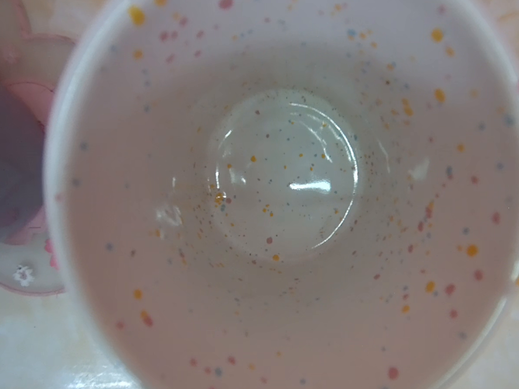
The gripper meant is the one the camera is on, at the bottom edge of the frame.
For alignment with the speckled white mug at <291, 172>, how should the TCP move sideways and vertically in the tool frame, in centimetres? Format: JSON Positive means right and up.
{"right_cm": 0.2, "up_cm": 4.0}

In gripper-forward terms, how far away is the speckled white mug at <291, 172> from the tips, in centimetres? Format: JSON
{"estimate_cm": 7.6}

